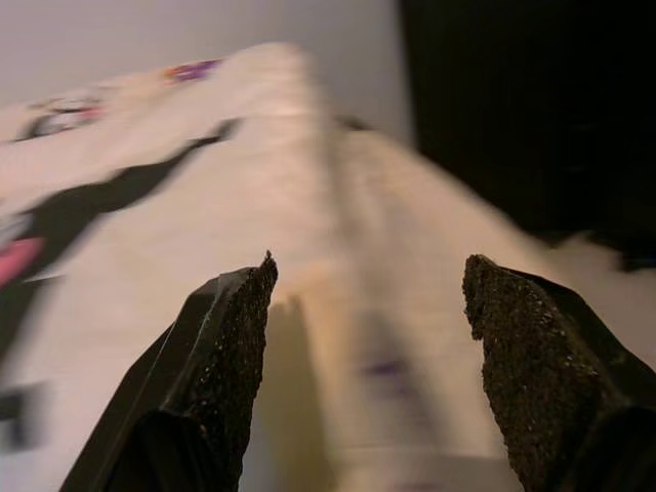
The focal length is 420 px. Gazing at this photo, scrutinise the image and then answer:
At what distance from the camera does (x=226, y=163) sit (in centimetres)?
21.8

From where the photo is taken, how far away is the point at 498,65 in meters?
0.81

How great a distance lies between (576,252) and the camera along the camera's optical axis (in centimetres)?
90.7

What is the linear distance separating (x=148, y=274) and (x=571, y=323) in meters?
0.14

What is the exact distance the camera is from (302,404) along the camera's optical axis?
113 millimetres

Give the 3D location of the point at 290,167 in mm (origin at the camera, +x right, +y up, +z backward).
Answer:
(-17, 35, -190)

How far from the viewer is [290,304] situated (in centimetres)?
13.4

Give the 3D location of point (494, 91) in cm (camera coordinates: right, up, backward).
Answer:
(34.1, 30.9, -84.0)

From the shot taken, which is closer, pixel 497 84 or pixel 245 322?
pixel 245 322

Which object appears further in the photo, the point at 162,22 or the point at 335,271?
the point at 162,22

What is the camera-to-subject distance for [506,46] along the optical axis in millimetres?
795

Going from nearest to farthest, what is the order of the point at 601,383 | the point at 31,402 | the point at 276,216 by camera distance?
the point at 601,383
the point at 31,402
the point at 276,216

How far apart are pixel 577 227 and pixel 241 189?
896 millimetres

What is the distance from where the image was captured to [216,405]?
0.07 meters

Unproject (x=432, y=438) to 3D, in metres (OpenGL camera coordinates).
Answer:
(0.030, -0.055, -0.118)

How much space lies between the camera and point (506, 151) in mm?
883

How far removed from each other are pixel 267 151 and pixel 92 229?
0.313 ft

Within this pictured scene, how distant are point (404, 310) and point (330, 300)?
0.03m

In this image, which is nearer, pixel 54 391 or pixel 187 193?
pixel 54 391

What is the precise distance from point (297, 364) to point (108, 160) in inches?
9.82

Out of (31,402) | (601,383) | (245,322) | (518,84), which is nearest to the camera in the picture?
(601,383)

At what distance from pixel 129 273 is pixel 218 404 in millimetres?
113

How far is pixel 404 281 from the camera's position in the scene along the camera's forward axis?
0.16 metres
